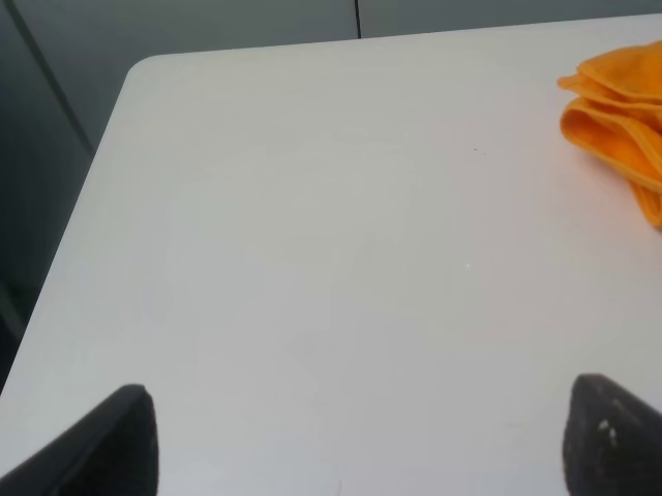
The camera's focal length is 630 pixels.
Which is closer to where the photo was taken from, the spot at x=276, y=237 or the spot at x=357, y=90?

spot at x=276, y=237

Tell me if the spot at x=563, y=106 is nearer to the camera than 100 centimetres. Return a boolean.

True

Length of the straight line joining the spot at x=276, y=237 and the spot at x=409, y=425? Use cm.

18.7

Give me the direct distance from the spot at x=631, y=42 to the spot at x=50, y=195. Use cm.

85.0

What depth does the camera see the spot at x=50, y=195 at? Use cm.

101.7

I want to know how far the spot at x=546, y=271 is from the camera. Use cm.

45.9

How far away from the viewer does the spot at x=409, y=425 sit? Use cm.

39.4

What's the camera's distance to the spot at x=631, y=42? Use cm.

61.7

